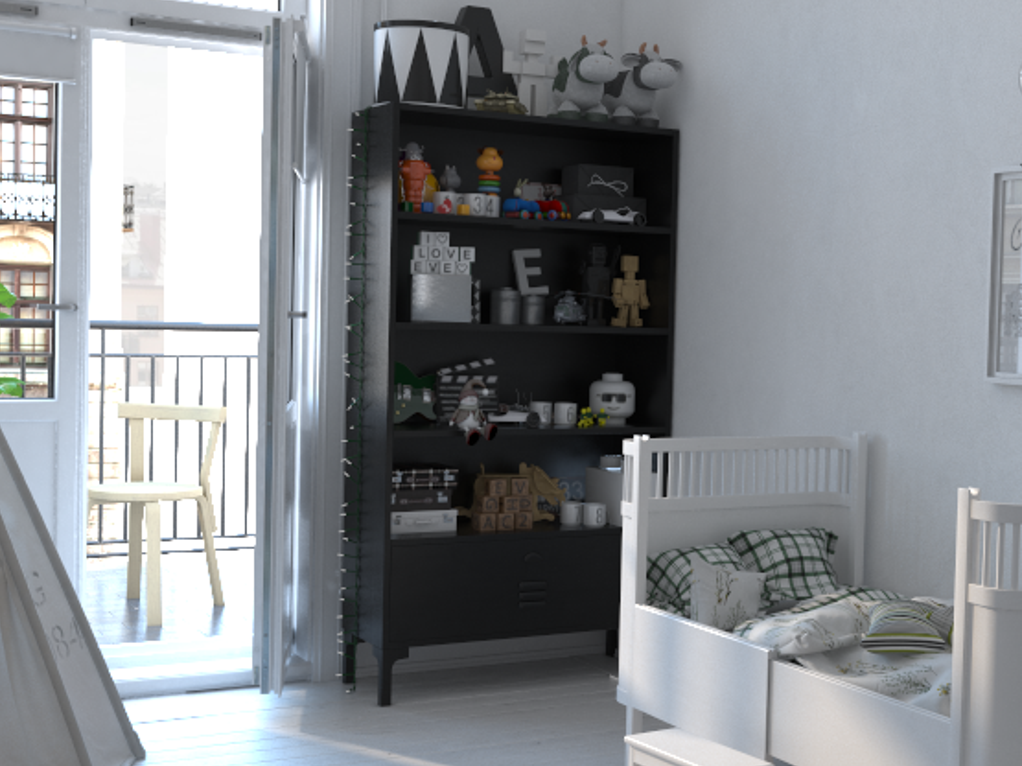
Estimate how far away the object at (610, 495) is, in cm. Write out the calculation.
Edges: (611, 455), (609, 526)
True size ~ 21.9 cm
Apparent size = sqrt((611 - 609)**2 + (526 - 455)**2) = 71 px
Focal length ~ 1630 px
Distance = focal length * true size / apparent size = 1630 * 21.9 / 71 = 502.8 cm
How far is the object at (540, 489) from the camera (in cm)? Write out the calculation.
Edges: (478, 478), (565, 498)
True size ~ 27.2 cm
Apparent size = sqrt((565 - 478)**2 + (498 - 478)**2) = 89 px
Distance = focal length * true size / apparent size = 1630 * 27.2 / 89 = 498.2 cm
